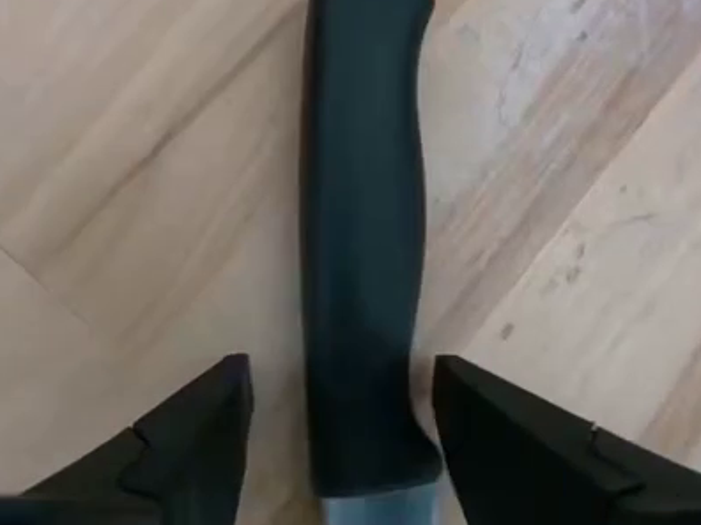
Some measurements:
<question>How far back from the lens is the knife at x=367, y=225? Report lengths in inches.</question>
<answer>Maybe 3.7 inches.</answer>
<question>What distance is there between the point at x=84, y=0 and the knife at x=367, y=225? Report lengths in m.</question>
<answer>Just about 0.067 metres.</answer>
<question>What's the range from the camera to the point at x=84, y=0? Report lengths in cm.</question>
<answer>Roughly 10.2 centimetres.</answer>
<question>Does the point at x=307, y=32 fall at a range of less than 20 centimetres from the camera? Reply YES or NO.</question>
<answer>YES</answer>
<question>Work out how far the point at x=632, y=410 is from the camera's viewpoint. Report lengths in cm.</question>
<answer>It's 11.0 centimetres away.</answer>
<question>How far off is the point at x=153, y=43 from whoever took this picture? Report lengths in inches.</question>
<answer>About 4.0 inches.</answer>
